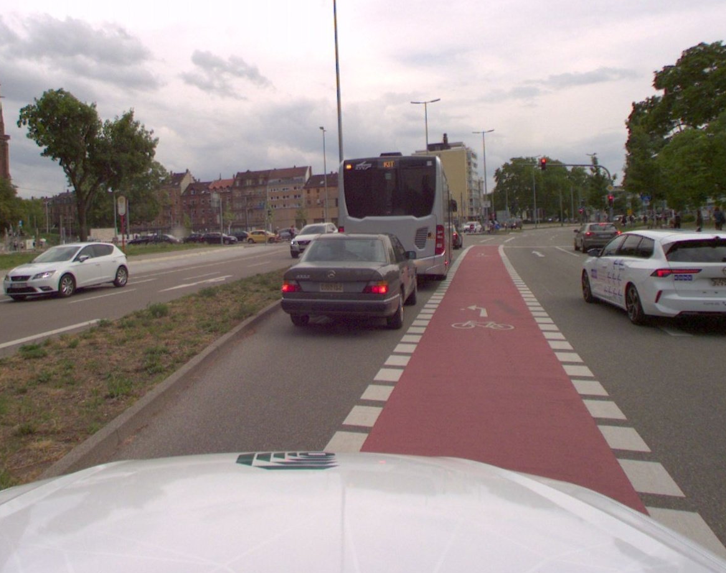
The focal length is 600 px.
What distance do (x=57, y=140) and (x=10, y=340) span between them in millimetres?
32281

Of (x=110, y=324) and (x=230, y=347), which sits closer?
(x=230, y=347)

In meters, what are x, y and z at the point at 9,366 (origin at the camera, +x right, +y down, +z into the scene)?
(-3.85, 0.86, 6.18)

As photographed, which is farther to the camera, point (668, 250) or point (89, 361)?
point (668, 250)

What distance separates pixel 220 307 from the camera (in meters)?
11.2

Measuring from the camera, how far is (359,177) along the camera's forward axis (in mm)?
14399

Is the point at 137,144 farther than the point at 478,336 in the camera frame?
Yes

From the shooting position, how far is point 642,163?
30.9 metres

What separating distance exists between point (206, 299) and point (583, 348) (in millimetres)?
7334

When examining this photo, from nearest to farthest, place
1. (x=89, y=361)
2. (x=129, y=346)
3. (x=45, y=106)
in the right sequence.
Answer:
(x=89, y=361) → (x=129, y=346) → (x=45, y=106)

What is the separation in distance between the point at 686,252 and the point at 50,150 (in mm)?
37950

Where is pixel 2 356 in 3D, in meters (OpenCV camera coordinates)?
(-4.73, 0.91, 7.40)

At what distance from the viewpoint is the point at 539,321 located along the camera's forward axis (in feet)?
32.8

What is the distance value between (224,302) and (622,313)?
696 centimetres

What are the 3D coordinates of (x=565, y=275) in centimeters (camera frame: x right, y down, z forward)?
(563, -39, 1844)

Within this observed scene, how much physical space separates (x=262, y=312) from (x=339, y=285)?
2161 mm

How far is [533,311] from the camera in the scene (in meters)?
11.2

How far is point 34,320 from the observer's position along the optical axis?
10.9m

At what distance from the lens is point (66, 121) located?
36.7 meters

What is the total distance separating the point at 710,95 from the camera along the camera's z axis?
66.9 meters

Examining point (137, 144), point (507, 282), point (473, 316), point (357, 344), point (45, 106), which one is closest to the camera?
point (357, 344)

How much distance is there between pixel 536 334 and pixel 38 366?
252 inches

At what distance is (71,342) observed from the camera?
297 inches
